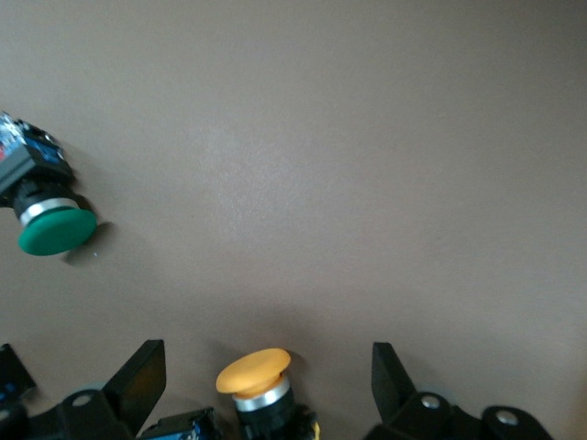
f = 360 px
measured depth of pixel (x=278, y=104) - 21.1 cm.
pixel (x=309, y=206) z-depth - 20.4 cm.
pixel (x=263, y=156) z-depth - 20.9 cm.
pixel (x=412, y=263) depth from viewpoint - 19.5 cm.
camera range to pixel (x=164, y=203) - 21.3 cm.
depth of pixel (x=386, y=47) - 20.7 cm.
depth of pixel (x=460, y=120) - 19.9 cm.
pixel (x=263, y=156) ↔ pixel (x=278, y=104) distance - 3.3 cm.
